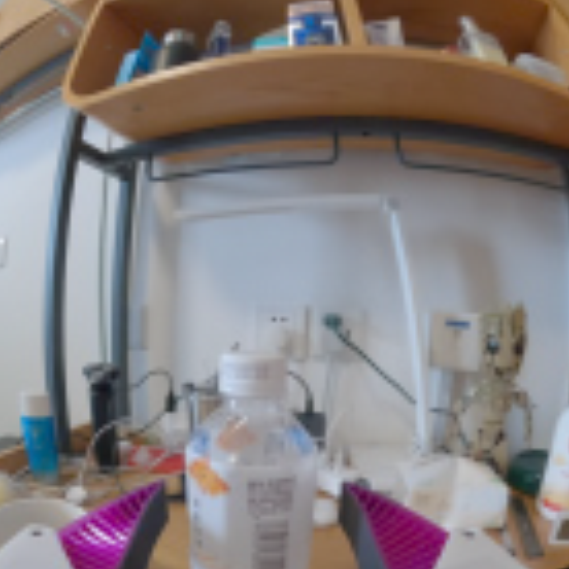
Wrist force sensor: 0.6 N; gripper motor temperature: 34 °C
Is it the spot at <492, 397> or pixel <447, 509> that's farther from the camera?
The spot at <492, 397>
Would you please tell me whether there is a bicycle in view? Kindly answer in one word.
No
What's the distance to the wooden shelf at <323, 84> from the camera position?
Around 38.5 cm
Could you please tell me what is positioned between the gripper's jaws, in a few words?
A clear plastic bottle
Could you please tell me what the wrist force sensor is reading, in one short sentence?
The wrist force sensor is reading 0.6 N.
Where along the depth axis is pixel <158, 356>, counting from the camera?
Around 61.9 cm
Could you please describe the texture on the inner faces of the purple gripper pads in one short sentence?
The purple pads have a ridged texture of parallel lines.
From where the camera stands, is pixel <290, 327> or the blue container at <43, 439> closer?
The blue container at <43, 439>
